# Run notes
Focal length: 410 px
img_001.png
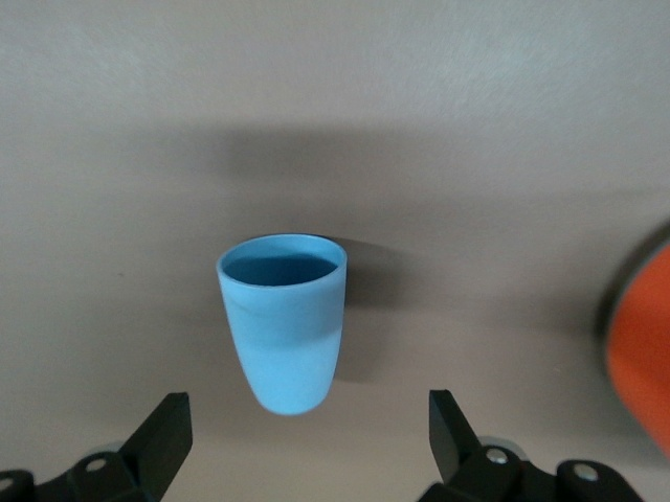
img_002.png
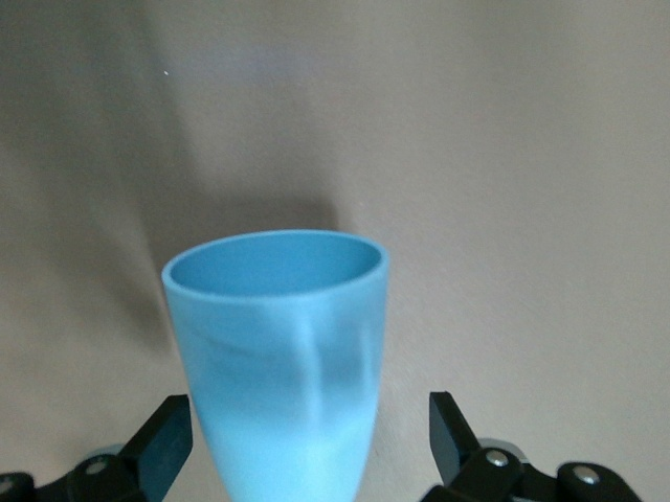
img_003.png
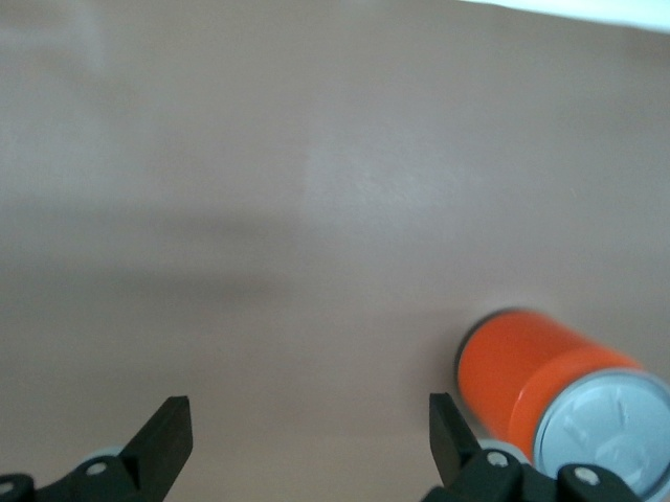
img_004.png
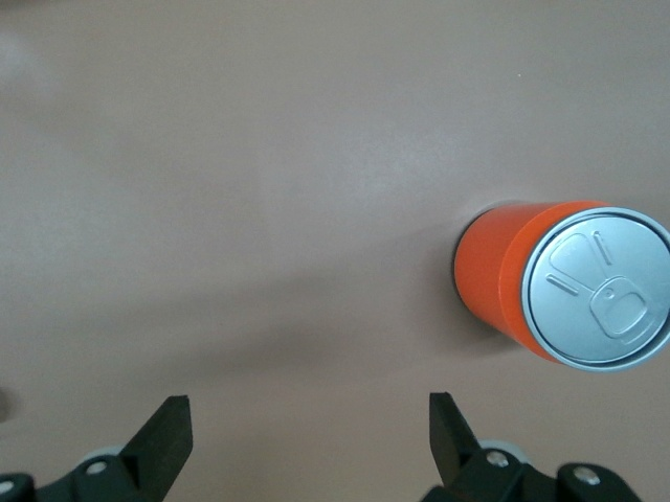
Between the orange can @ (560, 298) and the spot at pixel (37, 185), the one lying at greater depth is the spot at pixel (37, 185).
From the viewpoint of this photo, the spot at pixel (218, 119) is 57.7 centimeters away.
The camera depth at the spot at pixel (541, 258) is 39.4 centimeters.
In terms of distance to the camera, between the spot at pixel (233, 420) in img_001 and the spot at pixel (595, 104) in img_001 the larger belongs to the spot at pixel (233, 420) in img_001.
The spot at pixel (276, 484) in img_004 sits 63.4 centimeters from the camera.
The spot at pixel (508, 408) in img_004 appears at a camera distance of 62.2 centimeters.
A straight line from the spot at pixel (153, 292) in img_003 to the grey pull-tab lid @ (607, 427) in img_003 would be 57.7 centimeters long.
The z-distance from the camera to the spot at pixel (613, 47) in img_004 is 56.7 centimeters.
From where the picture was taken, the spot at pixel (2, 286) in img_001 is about 34.4 centimeters away.
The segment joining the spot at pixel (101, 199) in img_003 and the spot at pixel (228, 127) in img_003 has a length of 20.2 centimeters.
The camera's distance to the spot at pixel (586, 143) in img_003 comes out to 57.8 centimeters.
